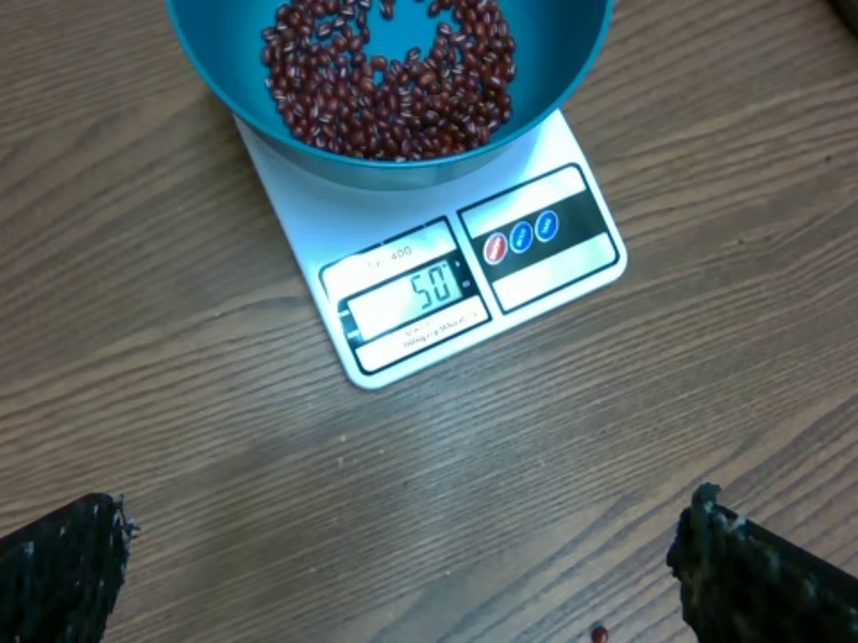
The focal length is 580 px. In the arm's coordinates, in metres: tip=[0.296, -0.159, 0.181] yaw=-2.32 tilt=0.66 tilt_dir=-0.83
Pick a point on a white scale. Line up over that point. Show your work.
White scale: pixel (440, 261)
Spot straight below the gripper: (381, 473)
Error right in the image: about 0.025 m
Error up in the image: about 0.101 m
Image right, in the arm's axes = (cos(yaw), sin(yaw)) = (cos(-2.32), sin(-2.32)) = (-0.681, -0.732)
Image up, in the arm's axes = (-sin(yaw), cos(yaw)) = (0.732, -0.681)
Move = error right * image right + error up * image up = 0.025 * (-0.681, -0.732) + 0.101 * (0.732, -0.681) = (0.057, -0.087) m
Target = tip + move = (0.296, -0.159) + (0.057, -0.087) = (0.353, -0.246) m
Length of the move = sqrt(0.057^2 + (-0.087)^2) = 0.104 m
Lined up already (within 0.02 m)? 0.104 >= 0.02, so no
